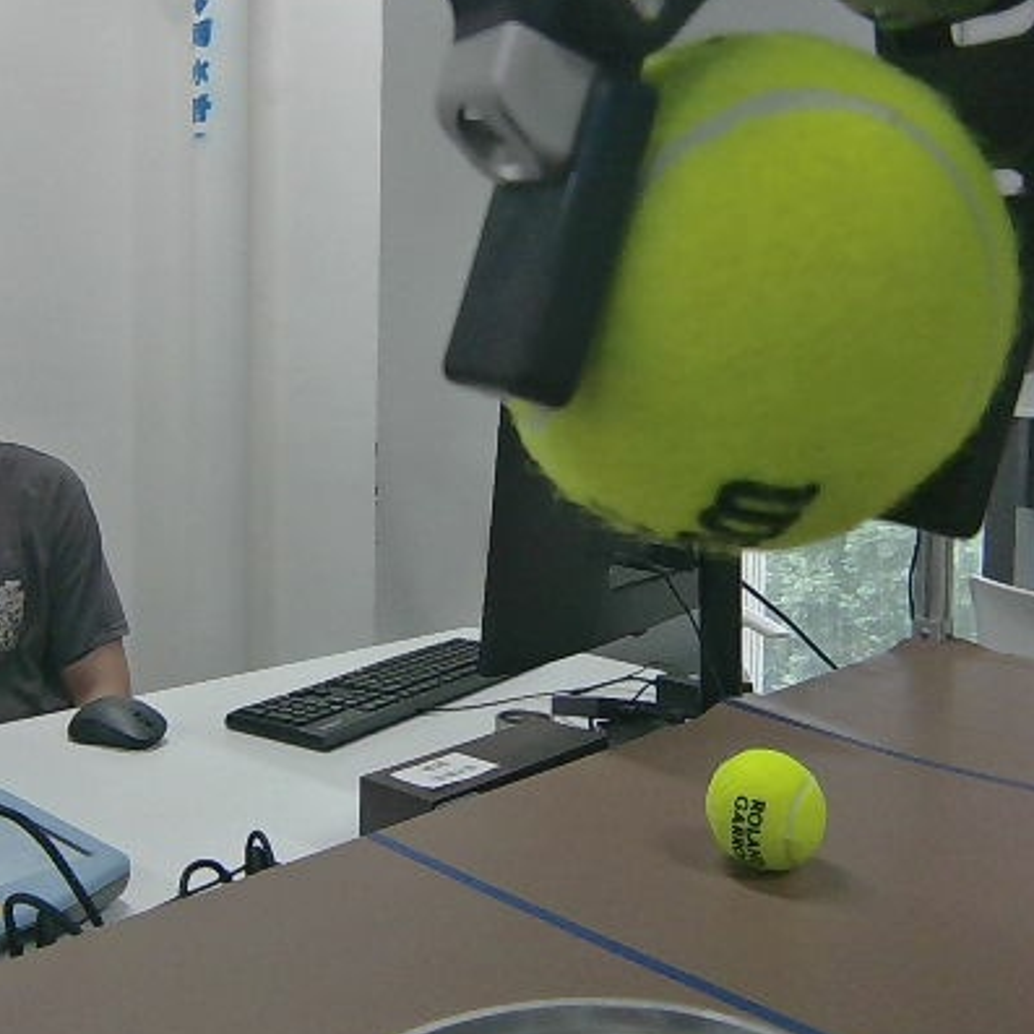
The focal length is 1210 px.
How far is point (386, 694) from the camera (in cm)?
136.8
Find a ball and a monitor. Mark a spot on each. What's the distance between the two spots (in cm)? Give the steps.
Ball: at (806, 332), depth ~ 16.6 cm
Monitor: at (574, 584), depth ~ 109.8 cm
Gap across the image ~ 16.7 cm
Depth gap = 109.8 - 16.6 = 93.2 cm
Total distance = sqrt(gap across the image**2 + depth gap**2) = sqrt(16.7**2 + 93.2**2) = 94.7 cm
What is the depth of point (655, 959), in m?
0.600
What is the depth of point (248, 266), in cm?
252.8
